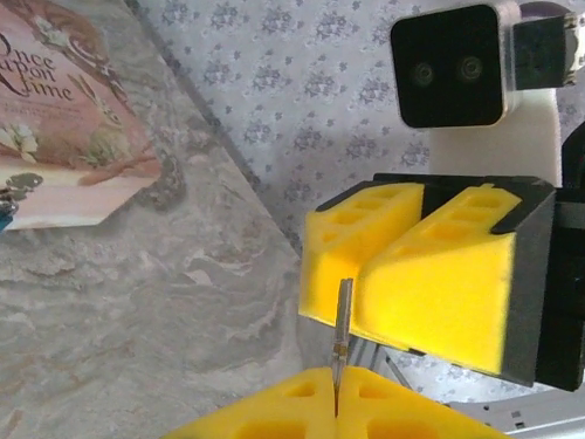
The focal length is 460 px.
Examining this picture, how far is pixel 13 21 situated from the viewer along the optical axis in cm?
36.2

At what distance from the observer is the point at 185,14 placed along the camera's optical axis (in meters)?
0.757

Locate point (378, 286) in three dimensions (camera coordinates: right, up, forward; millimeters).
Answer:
(20, -16, 106)

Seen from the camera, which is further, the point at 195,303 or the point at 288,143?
the point at 288,143

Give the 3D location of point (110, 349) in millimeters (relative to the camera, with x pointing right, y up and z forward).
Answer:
(-146, -104, 378)

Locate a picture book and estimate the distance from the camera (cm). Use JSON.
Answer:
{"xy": [29, 105], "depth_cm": 33.1}

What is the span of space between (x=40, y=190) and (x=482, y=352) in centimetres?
31.2

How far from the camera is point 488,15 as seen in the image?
5.64 inches

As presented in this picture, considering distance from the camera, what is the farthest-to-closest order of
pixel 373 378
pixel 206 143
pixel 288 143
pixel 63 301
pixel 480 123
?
pixel 288 143, pixel 206 143, pixel 63 301, pixel 480 123, pixel 373 378

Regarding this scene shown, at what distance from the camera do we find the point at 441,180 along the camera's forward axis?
0.168 m

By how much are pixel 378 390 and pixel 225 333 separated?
1.425 feet

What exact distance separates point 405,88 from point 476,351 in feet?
0.340

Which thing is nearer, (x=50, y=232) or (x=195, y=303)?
(x=50, y=232)

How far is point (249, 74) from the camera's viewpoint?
746mm

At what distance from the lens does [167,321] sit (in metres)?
0.442

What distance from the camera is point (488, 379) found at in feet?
2.411

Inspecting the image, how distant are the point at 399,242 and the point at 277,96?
25.98 inches

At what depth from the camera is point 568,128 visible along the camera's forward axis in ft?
2.006

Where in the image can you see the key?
(341, 329)
